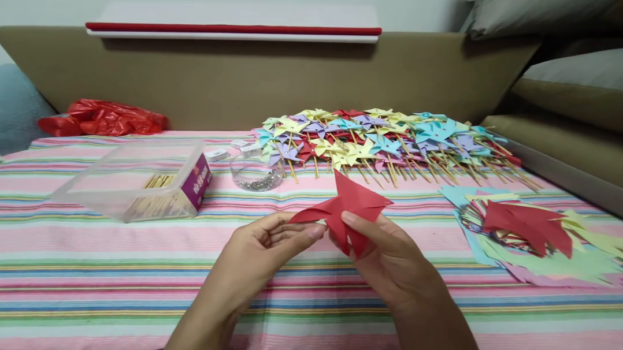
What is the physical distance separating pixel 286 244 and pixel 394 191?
1.136ft

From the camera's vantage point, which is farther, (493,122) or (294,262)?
(493,122)

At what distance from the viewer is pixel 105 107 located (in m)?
0.579

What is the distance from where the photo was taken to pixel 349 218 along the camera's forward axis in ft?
0.646

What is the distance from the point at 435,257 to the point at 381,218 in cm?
15.8

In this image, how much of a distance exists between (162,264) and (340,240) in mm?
272

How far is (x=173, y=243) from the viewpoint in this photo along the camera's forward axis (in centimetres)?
27.8

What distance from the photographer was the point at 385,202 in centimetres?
22.2

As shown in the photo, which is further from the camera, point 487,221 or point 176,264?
point 487,221

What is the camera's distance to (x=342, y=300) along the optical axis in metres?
0.237

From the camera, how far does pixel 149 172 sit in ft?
1.358

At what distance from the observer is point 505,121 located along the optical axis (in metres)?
0.586

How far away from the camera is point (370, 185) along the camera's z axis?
446 mm

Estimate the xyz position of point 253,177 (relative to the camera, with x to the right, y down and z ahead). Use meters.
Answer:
(-0.144, 0.007, 0.443)

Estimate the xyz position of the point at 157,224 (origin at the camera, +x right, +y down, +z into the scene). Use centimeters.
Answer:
(-28.0, 11.8, 31.3)

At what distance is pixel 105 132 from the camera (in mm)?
585

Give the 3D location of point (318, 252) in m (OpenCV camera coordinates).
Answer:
(0.011, 0.164, 0.291)

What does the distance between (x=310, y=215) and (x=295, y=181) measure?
0.881 feet

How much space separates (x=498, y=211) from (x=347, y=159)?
0.302 meters

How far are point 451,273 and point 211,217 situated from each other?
0.403 meters

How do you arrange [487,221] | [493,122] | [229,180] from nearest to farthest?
[487,221]
[229,180]
[493,122]

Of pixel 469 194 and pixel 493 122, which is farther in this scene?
pixel 493 122

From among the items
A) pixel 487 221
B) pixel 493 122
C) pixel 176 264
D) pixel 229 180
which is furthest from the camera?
pixel 493 122
